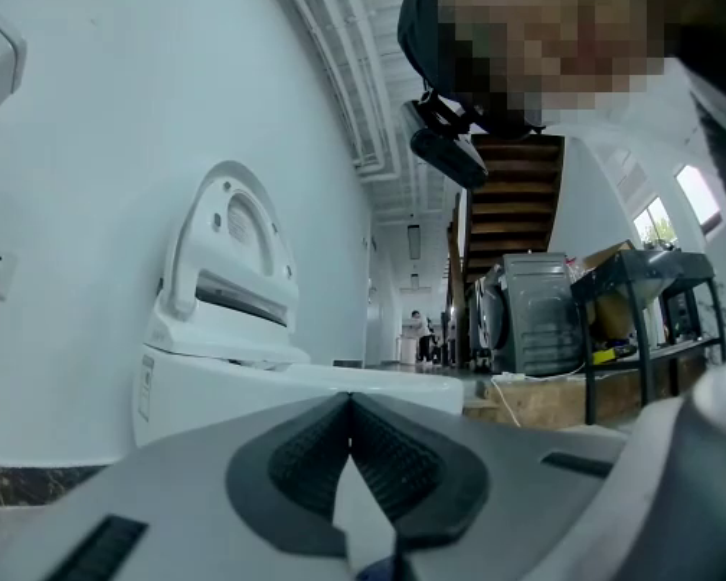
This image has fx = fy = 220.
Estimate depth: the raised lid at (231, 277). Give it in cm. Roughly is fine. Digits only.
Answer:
41
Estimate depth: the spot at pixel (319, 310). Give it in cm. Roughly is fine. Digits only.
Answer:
134
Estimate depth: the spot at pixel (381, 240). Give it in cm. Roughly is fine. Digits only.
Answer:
383
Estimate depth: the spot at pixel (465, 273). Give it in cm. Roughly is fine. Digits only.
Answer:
316
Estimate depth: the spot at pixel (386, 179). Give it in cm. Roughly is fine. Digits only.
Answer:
249
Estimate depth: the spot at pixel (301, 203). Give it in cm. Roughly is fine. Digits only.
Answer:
116
